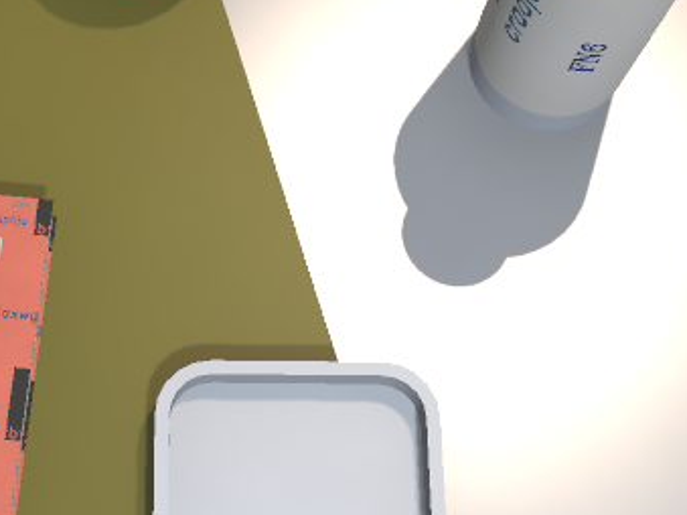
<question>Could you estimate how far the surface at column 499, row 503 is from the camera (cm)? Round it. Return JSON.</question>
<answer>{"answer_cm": 58}</answer>
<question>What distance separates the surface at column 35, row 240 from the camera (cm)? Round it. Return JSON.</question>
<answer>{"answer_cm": 57}</answer>
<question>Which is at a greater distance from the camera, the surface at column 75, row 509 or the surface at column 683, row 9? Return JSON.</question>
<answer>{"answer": "surface at column 683, row 9"}</answer>
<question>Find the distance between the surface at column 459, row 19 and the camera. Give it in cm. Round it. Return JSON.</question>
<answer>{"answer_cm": 65}</answer>
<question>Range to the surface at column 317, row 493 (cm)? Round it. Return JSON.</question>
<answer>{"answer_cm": 57}</answer>
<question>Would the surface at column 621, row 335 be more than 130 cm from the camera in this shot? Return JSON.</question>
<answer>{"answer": false}</answer>
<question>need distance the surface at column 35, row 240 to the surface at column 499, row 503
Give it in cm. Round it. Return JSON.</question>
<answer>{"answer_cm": 20}</answer>
